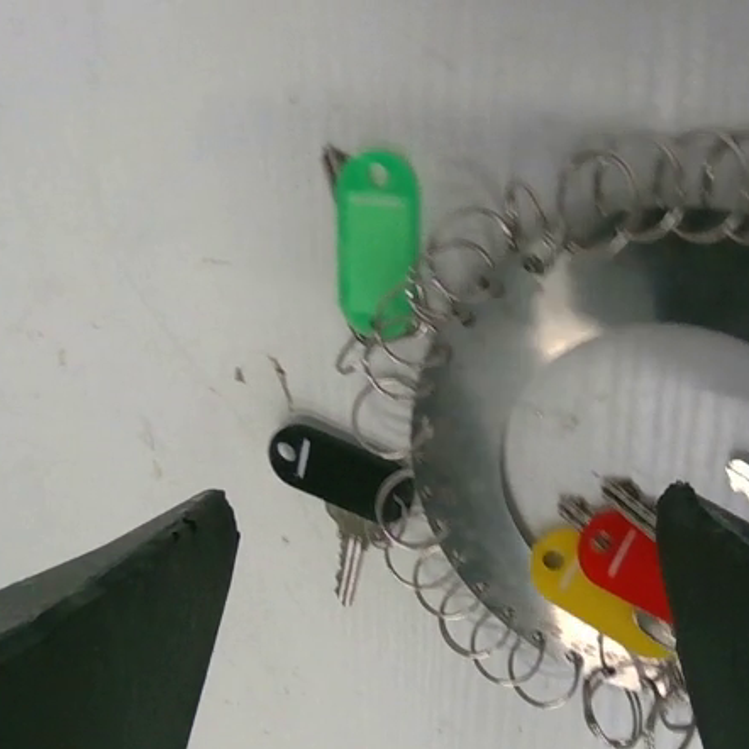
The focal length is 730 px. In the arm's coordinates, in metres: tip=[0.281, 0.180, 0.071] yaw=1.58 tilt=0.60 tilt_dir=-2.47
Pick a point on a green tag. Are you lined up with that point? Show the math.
Green tag: at (377, 185)
Where the gripper would land if lowered straight down: (516, 412)
Gap right in the image ≈ -0.036 m
Gap up in the image ≈ 0.055 m
Image right, in the arm's axes = (cos(yaw), sin(yaw)) = (cos(1.58), sin(1.58)) = (-0.009, 1.000)
Image up, in the arm's axes = (-sin(yaw), cos(yaw)) = (-1.000, -0.009)
Move = gap right · image right + gap up · image up = -0.036 · (-0.009, 1.000) + 0.055 · (-1.000, -0.009) = (-0.055, -0.036) m
Target = tip + move = (0.281, 0.180) + (-0.055, -0.036) = (0.226, 0.144) m
Distance to move = √((-0.055)² + (-0.036)²) = 0.066 m
Lined up (within 0.02 m)? 0.066 ≥ 0.02, so no
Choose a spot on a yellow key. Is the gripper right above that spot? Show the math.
Yellow key: at (556, 575)
Where the gripper would land if lowered straight down: (516, 412)
Gap right in the image ≈ 0.014 m
Gap up in the image ≈ -0.047 m
Image right, in the arm's axes = (cos(yaw), sin(yaw)) = (cos(1.58), sin(1.58)) = (-0.009, 1.000)
Image up, in the arm's axes = (-sin(yaw), cos(yaw)) = (-1.000, -0.009)
Move = gap right · image right + gap up · image up = 0.014 · (-0.009, 1.000) + (-0.047) · (-1.000, -0.009) = (0.047, 0.014) m
Target = tip + move = (0.281, 0.180) + (0.047, 0.014) = (0.328, 0.194) m
Distance to move = √(0.047² + 0.014²) = 0.049 m
Lined up (within 0.02 m)? 0.049 ≥ 0.02, so no
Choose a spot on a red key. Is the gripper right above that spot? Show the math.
Red key: at (615, 546)
Where the gripper would land if lowered straight down: (516, 412)
Gap right in the image ≈ 0.029 m
Gap up in the image ≈ -0.034 m
Image right, in the arm's axes = (cos(yaw), sin(yaw)) = (cos(1.58), sin(1.58)) = (-0.009, 1.000)
Image up, in the arm's axes = (-sin(yaw), cos(yaw)) = (-1.000, -0.009)
Move = gap right · image right + gap up · image up = 0.029 · (-0.009, 1.000) + (-0.034) · (-1.000, -0.009) = (0.034, 0.029) m
Target = tip + move = (0.281, 0.180) + (0.034, 0.029) = (0.315, 0.209) m
Distance to move = √(0.034² + 0.029²) = 0.045 m
Lined up (within 0.02 m)? 0.045 ≥ 0.02, so no
